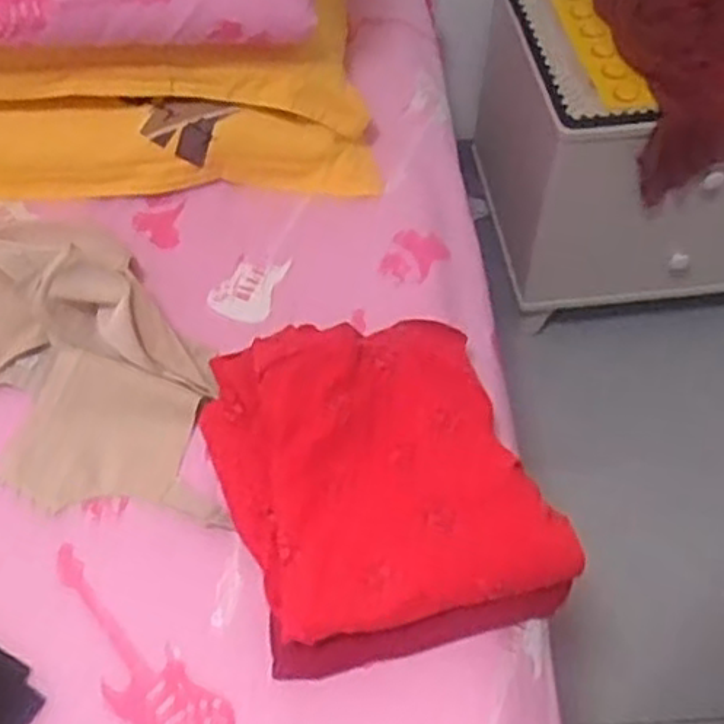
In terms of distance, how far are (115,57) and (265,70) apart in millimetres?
163

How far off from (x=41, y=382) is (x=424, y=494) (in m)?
0.394

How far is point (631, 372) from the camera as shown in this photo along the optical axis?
1.735m

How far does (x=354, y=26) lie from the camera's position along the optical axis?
1.185 metres

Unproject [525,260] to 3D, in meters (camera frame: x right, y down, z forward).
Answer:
(0.264, -0.166, 1.470)

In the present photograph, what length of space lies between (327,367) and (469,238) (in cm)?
31.5

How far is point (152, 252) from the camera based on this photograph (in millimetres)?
1020

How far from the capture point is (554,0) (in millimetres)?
1378

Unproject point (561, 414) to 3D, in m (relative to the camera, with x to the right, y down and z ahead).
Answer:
(0.386, 0.099, 1.786)

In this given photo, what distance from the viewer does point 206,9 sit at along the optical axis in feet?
2.911

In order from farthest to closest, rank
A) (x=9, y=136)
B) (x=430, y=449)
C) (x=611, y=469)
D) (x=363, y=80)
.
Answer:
(x=611, y=469) > (x=363, y=80) > (x=9, y=136) > (x=430, y=449)

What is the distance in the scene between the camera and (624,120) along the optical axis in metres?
1.232

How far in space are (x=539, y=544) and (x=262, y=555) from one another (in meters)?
0.232

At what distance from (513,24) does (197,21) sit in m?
0.616

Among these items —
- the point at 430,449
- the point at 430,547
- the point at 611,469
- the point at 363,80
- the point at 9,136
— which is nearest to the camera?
the point at 430,547

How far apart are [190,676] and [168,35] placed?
1.990 feet

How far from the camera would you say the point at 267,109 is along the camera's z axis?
101.2 centimetres

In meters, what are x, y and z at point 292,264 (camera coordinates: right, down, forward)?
(-0.077, -0.108, 0.996)

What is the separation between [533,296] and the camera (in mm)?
1528

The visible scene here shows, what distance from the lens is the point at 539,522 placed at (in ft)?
2.484

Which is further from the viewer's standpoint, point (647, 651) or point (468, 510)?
point (647, 651)

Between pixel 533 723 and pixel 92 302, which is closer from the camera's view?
pixel 533 723

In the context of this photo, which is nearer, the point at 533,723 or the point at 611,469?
the point at 533,723
